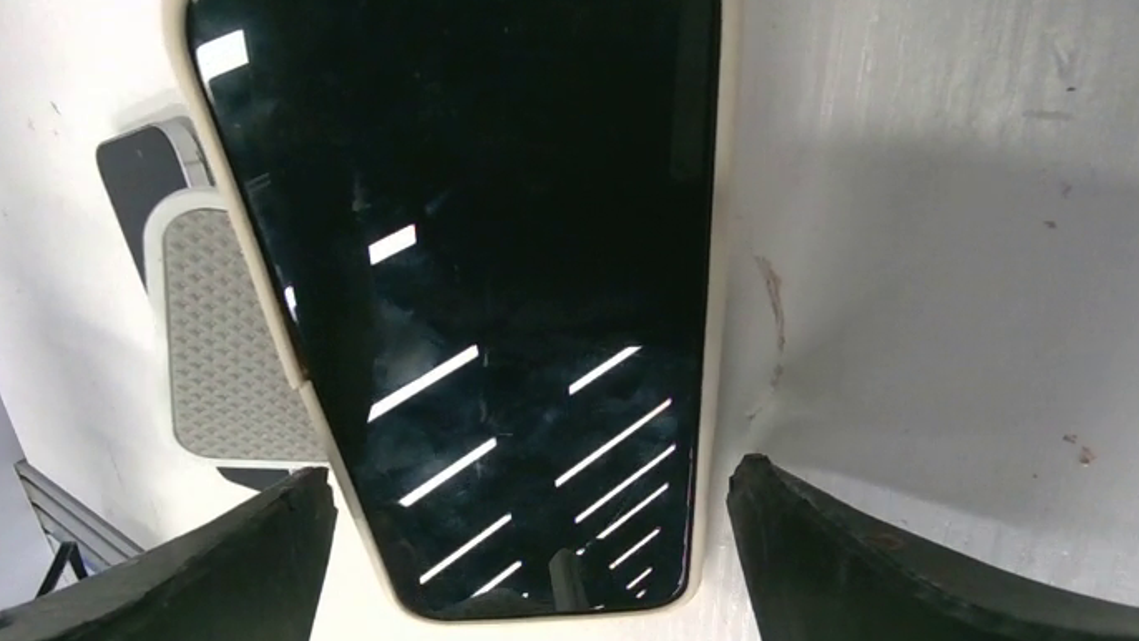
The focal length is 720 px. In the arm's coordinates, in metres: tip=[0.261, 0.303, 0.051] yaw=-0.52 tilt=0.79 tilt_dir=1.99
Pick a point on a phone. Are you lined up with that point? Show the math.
Phone: at (459, 127)
Spot straight below the gripper: (534, 472)
Error right in the image ≈ 0.005 m, ignoring height (the point only appears left of the landing spot because of the viewpoint)
Error up in the image ≈ 0.071 m
Image right, in the arm's axes = (cos(yaw), sin(yaw)) = (cos(-0.52), sin(-0.52)) = (0.868, -0.497)
Image up, in the arm's axes = (-sin(yaw), cos(yaw)) = (0.497, 0.868)
Move = error right × image right + error up × image up = 0.005 × (0.868, -0.497) + 0.071 × (0.497, 0.868) = (0.040, 0.059) m
New position = tip + move = (0.261, 0.303) + (0.040, 0.059) = (0.301, 0.362) m
Distance to move = √(0.040² + 0.059²) = 0.071 m
Lined up (within 0.02 m)? 0.071 ≥ 0.02, so no
